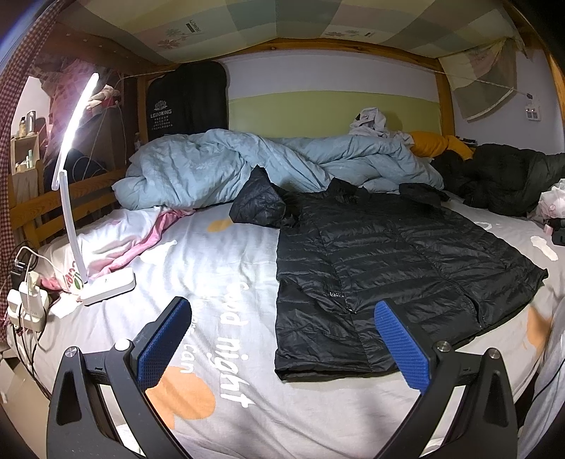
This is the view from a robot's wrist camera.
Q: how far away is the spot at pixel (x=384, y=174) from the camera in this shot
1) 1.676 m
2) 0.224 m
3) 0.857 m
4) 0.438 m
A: 3
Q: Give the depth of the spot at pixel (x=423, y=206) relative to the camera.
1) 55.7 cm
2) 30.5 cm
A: 1
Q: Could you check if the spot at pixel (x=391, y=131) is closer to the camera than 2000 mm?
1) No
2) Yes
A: 2
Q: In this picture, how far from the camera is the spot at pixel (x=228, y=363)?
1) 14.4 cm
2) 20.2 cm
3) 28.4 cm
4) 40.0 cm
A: 2
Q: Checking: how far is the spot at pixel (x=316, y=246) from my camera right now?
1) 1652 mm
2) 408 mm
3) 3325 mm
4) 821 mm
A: 2
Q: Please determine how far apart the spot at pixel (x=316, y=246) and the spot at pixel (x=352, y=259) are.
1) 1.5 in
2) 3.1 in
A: 2
